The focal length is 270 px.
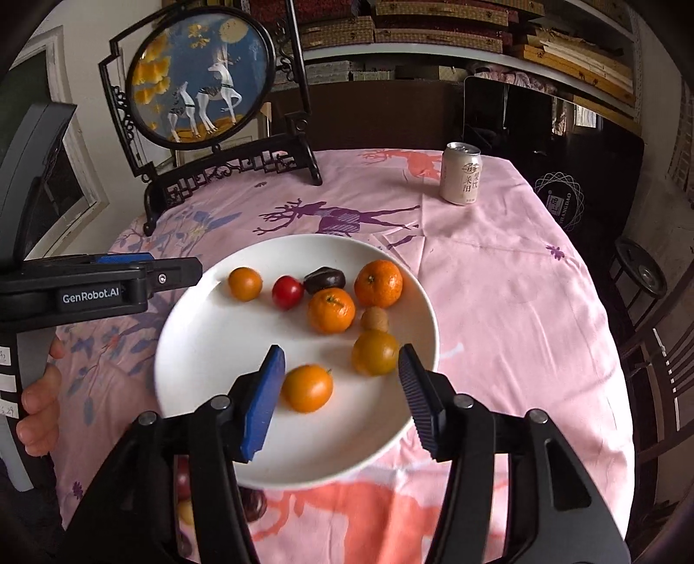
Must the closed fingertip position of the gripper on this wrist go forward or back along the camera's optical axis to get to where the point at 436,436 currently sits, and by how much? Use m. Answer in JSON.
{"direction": "back", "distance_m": 0.061}

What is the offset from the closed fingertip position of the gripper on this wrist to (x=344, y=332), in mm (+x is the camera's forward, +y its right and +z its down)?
(112, -1, 8)

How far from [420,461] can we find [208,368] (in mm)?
204

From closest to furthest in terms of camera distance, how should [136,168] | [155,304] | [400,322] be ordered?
[400,322] → [155,304] → [136,168]

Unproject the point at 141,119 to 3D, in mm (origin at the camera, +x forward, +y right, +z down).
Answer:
(336, -400, -325)

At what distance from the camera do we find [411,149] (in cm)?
100.2

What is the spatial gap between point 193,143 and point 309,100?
24.4 cm

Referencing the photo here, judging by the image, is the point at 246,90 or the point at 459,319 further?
the point at 246,90

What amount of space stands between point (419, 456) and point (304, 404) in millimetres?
95

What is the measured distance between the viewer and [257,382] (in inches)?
3.51

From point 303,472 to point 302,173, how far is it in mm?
518

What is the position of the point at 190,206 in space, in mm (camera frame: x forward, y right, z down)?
(485, -326, -163)

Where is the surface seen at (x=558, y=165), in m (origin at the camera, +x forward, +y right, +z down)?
(0.771, 0.910, -0.499)

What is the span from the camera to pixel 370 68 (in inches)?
37.26

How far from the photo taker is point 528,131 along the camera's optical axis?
0.750 metres

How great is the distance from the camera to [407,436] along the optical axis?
175 millimetres

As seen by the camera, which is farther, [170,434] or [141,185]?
[141,185]

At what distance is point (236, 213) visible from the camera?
42.7cm

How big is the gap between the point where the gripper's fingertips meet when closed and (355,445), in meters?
0.082

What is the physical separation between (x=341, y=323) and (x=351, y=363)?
0.035 metres

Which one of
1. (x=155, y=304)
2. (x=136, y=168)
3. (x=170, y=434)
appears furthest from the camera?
(x=136, y=168)

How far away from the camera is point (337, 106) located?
972 mm

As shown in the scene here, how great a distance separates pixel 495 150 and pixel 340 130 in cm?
67.4

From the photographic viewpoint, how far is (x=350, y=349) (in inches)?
9.05

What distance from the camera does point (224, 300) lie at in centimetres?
27.7

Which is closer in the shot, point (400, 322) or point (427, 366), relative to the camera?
point (427, 366)

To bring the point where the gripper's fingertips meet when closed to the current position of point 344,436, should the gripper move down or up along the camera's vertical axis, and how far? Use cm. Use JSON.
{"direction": "down", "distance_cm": 7.6}
